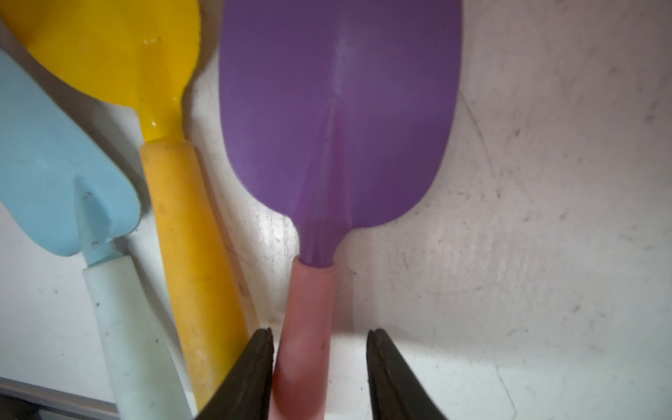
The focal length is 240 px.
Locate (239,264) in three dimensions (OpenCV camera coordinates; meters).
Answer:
(-0.039, 0.023, 0.108)

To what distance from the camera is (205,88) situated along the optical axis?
0.09 m

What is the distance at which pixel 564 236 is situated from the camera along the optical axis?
0.08 metres

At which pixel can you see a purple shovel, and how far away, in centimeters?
(338, 109), 7.5 centimeters

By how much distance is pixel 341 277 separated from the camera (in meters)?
0.10

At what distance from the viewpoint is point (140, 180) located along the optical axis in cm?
10.4

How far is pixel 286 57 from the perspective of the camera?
0.238 ft

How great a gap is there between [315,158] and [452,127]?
0.149 feet

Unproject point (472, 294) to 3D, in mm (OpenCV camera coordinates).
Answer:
(57, 31, 92)

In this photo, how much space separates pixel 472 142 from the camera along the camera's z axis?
76mm

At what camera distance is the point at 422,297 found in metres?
0.10

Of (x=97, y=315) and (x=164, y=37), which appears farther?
(x=97, y=315)

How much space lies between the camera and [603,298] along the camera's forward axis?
0.273 feet

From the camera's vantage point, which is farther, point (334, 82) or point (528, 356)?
point (528, 356)

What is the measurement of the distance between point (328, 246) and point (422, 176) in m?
0.04

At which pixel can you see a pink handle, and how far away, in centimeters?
[306,327], 8.2 centimeters

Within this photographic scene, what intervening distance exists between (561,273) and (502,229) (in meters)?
0.03

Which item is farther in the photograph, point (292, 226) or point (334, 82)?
point (292, 226)

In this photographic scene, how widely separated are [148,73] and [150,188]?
0.124 ft
